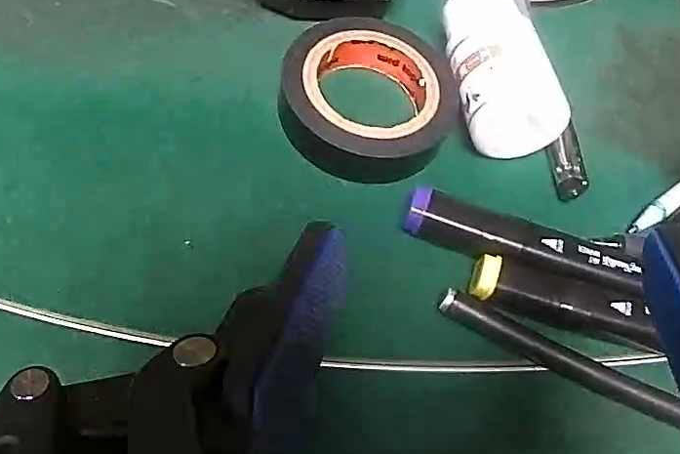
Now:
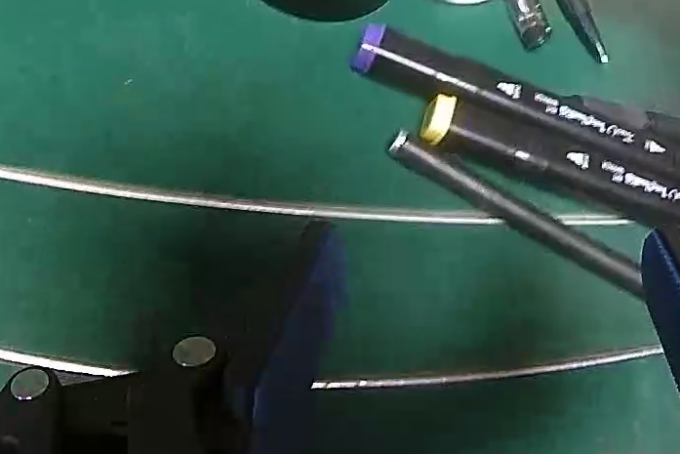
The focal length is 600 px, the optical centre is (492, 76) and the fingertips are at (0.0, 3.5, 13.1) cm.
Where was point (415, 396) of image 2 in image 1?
out of view
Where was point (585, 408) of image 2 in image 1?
out of view
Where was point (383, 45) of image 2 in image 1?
[431, 208]
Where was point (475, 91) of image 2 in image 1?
[520, 248]
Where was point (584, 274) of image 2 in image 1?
[627, 412]
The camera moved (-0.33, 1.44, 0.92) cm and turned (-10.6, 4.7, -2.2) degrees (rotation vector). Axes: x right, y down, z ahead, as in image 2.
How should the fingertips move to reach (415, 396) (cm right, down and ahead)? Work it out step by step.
Same point in image 1: out of view, so can't triangulate
Depth ≈ 13.3 cm
Right of the camera ≈ -1.9 cm
Down from the camera ≈ 7.9 cm
Offset = (right, down, depth) - fingertips = (-1.9, 7.9, 13.3) - (0.0, 3.5, 13.1) = (-1.9, 4.4, 0.2) cm
Between the fingers? no
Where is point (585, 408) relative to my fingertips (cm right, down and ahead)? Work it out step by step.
Same point in image 1: out of view, so can't triangulate
Depth ≈ 14.9 cm
Right of the camera ≈ 2.6 cm
Down from the camera ≈ 9.3 cm
Offset = (right, down, depth) - fingertips = (2.6, 9.3, 14.9) - (0.0, 3.5, 13.1) = (2.6, 5.8, 1.8) cm
Between the fingers? no
